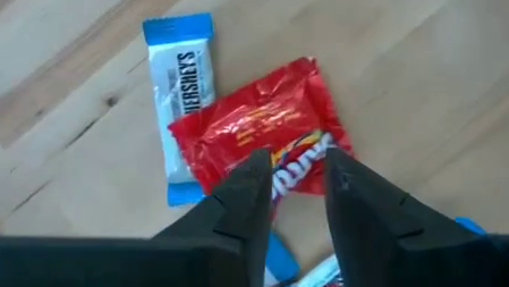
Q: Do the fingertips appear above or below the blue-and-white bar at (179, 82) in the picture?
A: below
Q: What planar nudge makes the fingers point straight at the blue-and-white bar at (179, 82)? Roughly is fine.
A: left by 5 centimetres, up by 0 centimetres
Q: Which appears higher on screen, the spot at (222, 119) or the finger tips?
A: the spot at (222, 119)
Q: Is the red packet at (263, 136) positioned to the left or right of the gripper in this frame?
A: left
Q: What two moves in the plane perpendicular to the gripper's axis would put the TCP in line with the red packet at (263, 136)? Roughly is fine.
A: left by 1 centimetre, down by 2 centimetres
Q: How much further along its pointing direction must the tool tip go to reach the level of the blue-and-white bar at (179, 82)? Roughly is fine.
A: 8 centimetres
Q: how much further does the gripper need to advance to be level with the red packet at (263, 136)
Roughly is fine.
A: 7 centimetres
